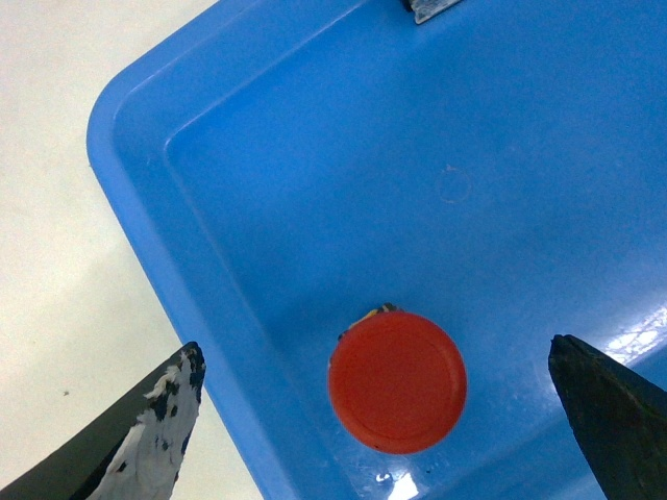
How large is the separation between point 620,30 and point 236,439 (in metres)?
0.251

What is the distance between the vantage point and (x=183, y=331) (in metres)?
0.176

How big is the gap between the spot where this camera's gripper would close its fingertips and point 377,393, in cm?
2.1

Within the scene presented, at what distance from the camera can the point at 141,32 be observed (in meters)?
0.239

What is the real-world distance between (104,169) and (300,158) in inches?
3.59

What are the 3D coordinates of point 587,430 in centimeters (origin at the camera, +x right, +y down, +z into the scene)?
(5.3, 3.7, 9.0)

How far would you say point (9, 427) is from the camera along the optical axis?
8.60 inches

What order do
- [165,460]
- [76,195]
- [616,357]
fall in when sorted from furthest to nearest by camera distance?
[76,195], [616,357], [165,460]

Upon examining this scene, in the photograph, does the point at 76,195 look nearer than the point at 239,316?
No

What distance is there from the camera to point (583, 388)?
9.3 cm

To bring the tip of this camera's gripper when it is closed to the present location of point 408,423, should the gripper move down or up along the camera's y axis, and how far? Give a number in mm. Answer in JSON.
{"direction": "down", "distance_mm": 22}

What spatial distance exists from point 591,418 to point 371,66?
0.606ft

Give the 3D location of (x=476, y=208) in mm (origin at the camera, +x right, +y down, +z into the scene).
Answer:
(62, -24, 195)

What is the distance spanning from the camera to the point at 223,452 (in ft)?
0.654

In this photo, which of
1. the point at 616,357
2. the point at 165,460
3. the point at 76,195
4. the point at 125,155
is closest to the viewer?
the point at 165,460

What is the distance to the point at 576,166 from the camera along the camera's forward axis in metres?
0.191

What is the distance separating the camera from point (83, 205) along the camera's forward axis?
0.229 m

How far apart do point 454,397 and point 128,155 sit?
7.18 inches

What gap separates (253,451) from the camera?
16.4 centimetres

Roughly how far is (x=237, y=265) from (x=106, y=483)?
0.481 feet

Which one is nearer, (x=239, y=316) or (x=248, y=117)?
(x=239, y=316)

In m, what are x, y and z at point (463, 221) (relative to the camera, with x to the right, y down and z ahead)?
(0.055, -0.018, 0.195)

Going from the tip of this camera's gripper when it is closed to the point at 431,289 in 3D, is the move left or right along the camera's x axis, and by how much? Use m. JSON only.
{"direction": "right", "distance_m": 0.032}

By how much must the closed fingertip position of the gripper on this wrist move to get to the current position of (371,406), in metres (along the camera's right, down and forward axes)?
(-0.001, 0.018, 0.015)

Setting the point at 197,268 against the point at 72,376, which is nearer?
the point at 197,268

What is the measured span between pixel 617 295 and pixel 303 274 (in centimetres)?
14.0

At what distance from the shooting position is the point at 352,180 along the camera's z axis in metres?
0.205
